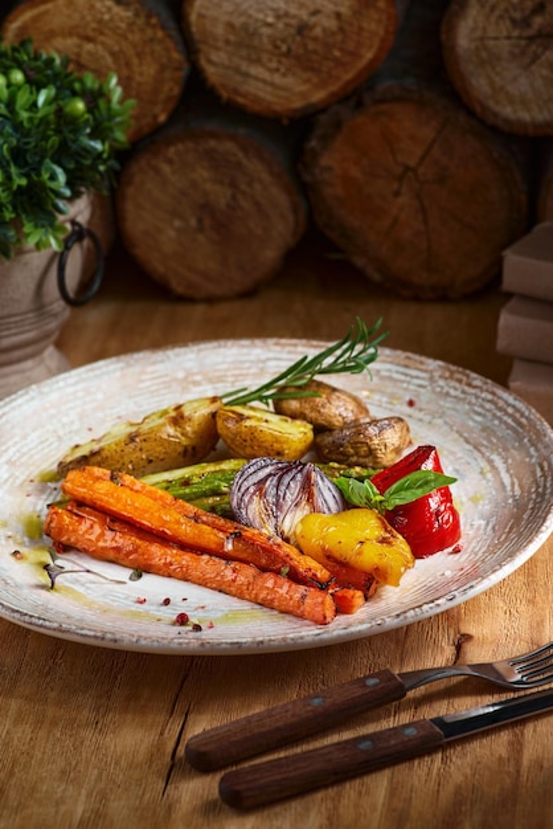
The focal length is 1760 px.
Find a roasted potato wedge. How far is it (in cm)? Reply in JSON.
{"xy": [152, 441], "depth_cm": 93.2}
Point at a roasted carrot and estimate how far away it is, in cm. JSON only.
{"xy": [183, 562], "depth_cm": 84.9}
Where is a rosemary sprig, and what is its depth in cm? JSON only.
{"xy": [318, 364], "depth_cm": 95.8}
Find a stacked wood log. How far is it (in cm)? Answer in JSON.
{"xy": [212, 201], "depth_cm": 124.3}
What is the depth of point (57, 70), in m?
1.080
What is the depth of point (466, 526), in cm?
89.1
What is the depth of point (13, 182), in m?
1.010
